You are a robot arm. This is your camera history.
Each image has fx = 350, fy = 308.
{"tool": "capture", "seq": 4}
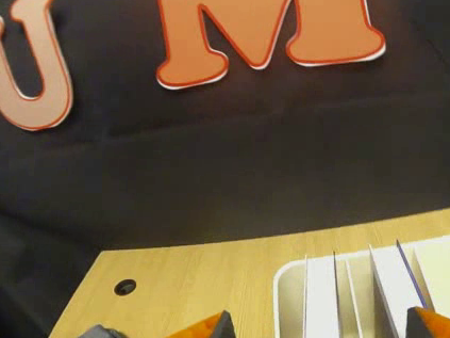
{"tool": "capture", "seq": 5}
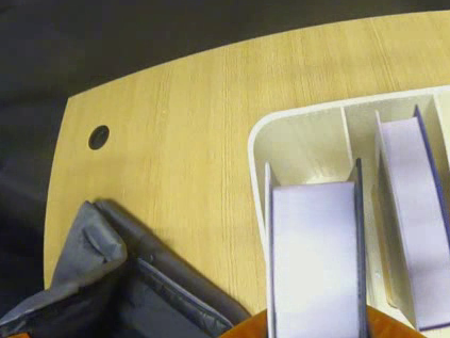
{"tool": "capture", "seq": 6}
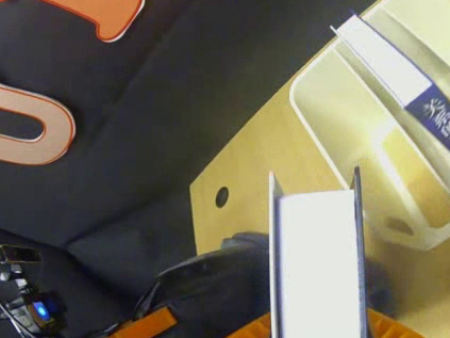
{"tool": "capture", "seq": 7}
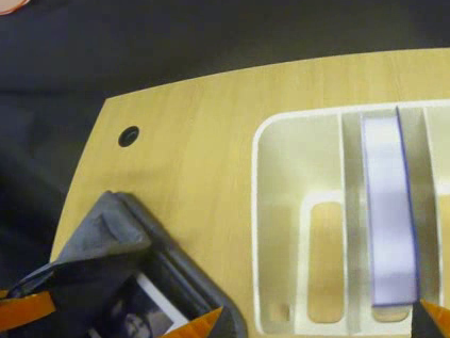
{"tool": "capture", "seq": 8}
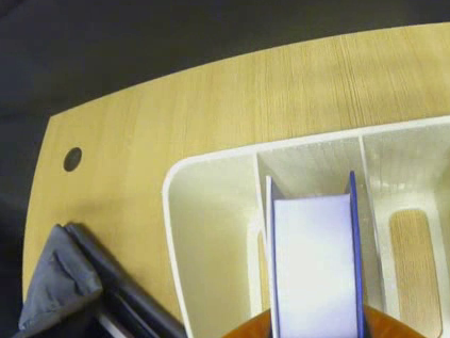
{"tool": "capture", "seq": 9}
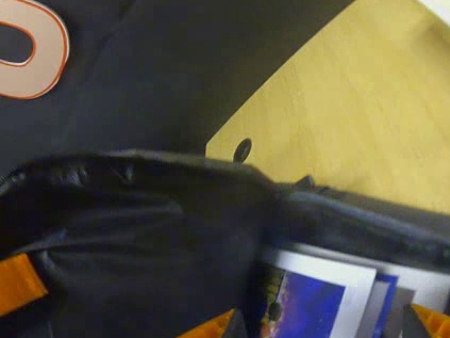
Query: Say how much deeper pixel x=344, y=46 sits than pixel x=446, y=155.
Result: 22.4 cm.
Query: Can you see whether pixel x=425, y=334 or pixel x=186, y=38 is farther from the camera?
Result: Pixel x=186, y=38.
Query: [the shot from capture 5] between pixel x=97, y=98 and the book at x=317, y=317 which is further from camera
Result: Pixel x=97, y=98.
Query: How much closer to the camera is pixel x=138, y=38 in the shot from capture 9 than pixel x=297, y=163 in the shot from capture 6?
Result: 9.7 cm.
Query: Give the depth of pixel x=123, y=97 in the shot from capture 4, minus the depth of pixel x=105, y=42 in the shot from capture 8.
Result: 8.4 cm.
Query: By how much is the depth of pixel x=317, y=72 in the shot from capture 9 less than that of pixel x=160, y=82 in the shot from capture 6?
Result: 15.7 cm.
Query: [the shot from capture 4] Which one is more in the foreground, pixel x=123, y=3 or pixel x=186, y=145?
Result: Pixel x=123, y=3.
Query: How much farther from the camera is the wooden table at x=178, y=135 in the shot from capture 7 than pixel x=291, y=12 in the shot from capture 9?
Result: 12.1 cm.
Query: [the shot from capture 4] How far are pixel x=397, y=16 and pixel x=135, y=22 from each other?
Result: 39.9 cm.
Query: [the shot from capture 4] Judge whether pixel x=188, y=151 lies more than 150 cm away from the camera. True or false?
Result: False.
